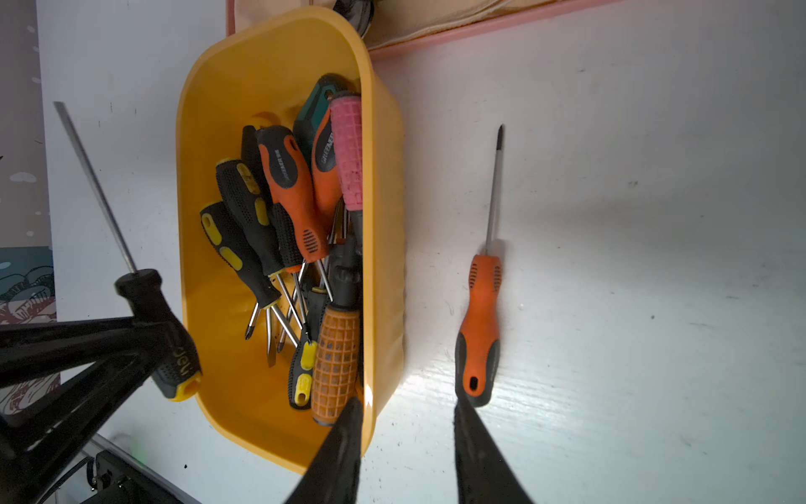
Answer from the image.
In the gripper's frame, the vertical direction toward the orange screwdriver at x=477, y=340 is down.
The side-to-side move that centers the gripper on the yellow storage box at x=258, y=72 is 4 inches to the left.
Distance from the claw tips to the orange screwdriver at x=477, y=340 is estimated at 3 inches.
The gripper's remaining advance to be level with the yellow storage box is 7 inches.
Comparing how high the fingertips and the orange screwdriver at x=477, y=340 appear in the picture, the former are lower.
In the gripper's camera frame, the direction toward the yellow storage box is up.
